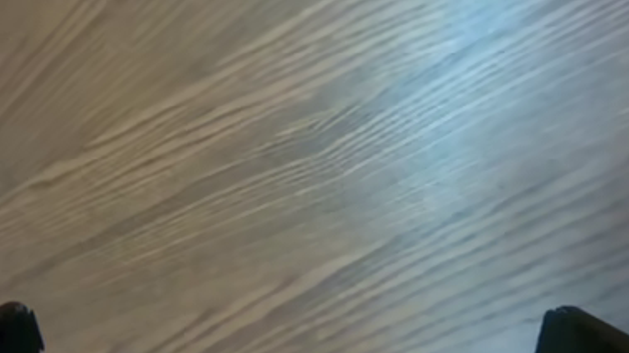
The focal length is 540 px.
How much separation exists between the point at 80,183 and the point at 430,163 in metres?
0.296

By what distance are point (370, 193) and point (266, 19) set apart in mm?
142

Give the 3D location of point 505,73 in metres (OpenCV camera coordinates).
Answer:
(0.112, -0.061, 0.319)

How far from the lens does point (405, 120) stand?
1.130ft

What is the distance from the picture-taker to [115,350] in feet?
1.502

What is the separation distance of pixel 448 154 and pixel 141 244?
0.831 ft

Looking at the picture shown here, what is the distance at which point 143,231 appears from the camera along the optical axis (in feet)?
1.423

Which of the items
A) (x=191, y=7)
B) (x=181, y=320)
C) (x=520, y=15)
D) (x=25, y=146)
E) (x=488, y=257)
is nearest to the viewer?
(x=520, y=15)

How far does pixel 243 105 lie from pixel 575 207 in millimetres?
223

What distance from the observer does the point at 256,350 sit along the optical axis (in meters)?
0.405

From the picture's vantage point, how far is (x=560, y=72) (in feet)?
1.011

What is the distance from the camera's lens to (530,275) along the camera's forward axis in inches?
12.89

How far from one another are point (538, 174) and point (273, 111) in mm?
176

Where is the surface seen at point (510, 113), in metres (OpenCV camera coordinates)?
(0.115, -0.038, 0.320)

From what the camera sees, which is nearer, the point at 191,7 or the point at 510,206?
the point at 510,206

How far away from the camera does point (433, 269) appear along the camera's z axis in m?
0.348

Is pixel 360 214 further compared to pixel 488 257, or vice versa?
pixel 360 214

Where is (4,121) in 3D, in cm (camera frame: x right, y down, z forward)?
(-28.9, -5.1, 48.4)

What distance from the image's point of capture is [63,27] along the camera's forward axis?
1.460ft

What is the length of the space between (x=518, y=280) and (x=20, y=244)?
16.74 inches

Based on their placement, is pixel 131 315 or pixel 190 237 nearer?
pixel 190 237

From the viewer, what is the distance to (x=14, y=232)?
0.492 m

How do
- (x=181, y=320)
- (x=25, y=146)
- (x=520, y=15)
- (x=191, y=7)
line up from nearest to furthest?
(x=520, y=15) → (x=191, y=7) → (x=181, y=320) → (x=25, y=146)
